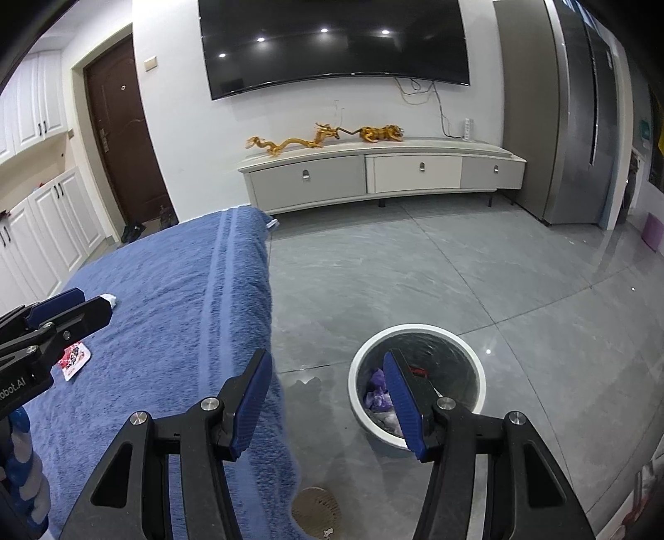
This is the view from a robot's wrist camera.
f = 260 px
Q: Give me the direct distance from the spot at pixel (501, 422) to the white bin at pixel (456, 374). Report lengths in cm.
A: 44.7 cm.
Q: Estimate depth: the white bin at pixel (456, 374). Report lengths in cm.
A: 44.7 cm.
Q: For this photo, is the spot at pixel (263, 146) or the spot at pixel (204, 367) closer to the camera?
A: The spot at pixel (204, 367).
Q: Of the spot at pixel (501, 422) and the spot at pixel (133, 367), which lies nearer to the camera?
A: The spot at pixel (501, 422).
Q: Is it the spot at pixel (185, 320) or the spot at pixel (457, 199) that's closer to the camera?
A: The spot at pixel (185, 320).
